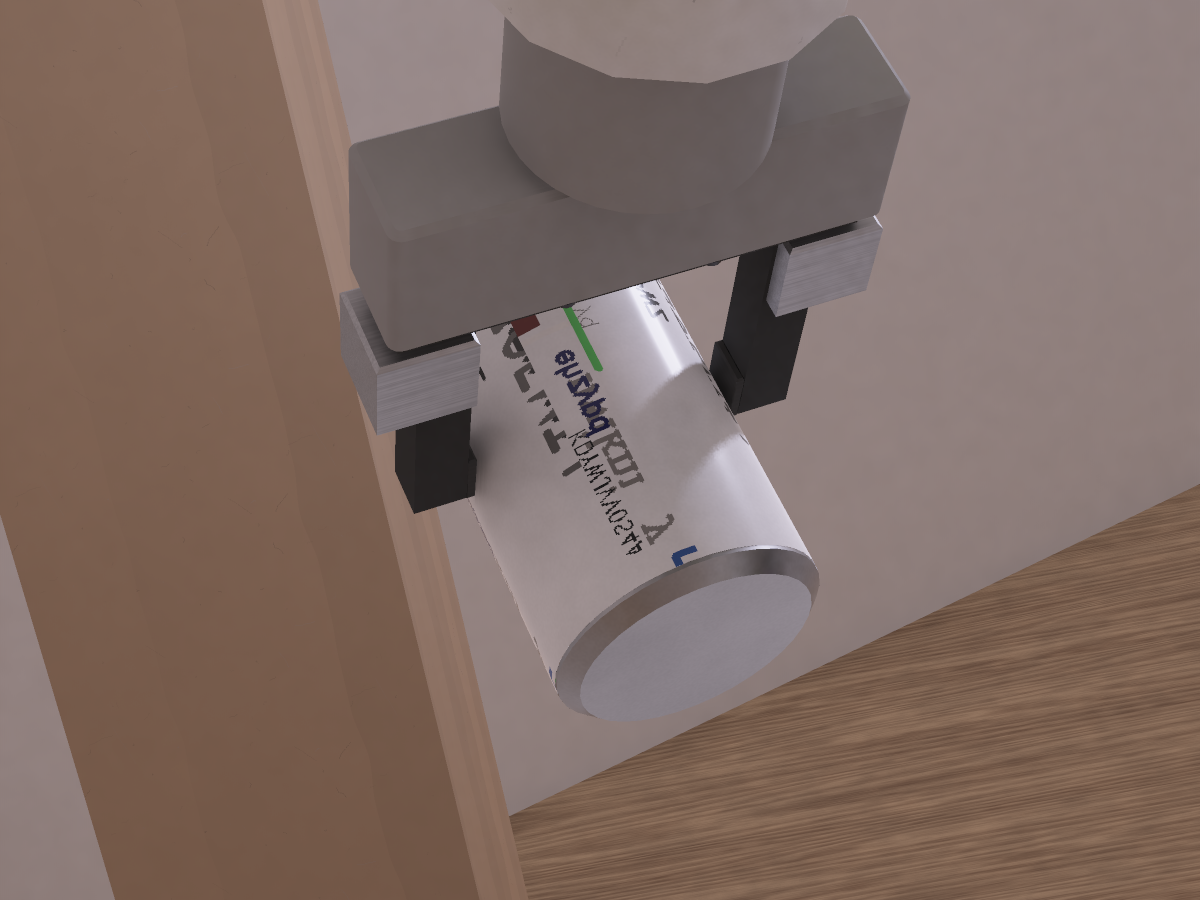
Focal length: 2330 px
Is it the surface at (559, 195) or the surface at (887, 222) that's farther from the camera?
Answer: the surface at (887, 222)
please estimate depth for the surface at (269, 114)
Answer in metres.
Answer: about 1.219 m
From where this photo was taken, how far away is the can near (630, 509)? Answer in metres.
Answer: about 0.514 m
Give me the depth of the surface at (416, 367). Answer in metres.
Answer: about 0.485 m
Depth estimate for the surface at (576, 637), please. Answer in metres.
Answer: about 0.513 m
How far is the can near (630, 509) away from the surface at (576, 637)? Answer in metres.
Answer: about 0.031 m
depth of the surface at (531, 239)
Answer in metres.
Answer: about 0.462 m
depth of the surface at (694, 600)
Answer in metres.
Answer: about 0.510 m
